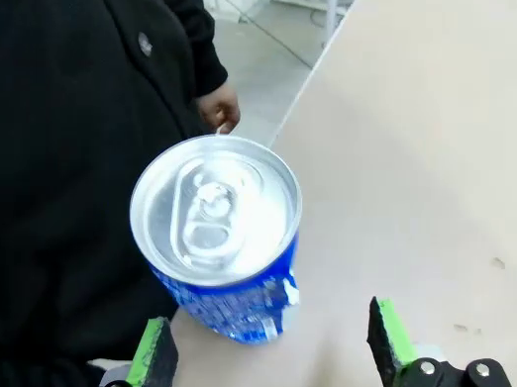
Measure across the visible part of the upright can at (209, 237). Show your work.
Actual size ≈ 4.8 cm
Edges: (133, 235), (297, 241)
Apparent size = √((297 − 133)² + (241 − 235)²) = 164 px
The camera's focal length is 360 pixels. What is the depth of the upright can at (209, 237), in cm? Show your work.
Distance = focal length × actual size ÷ apparent size = 360 × 4.8 ÷ 164 = 10.5 cm
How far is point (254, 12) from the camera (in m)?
1.78
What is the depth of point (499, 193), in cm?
23.7
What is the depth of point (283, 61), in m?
1.57
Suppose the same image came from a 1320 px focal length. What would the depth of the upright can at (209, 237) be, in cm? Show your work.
Distance = focal length × actual size ÷ apparent size = 1320 × 4.8 ÷ 164 = 38.6 cm
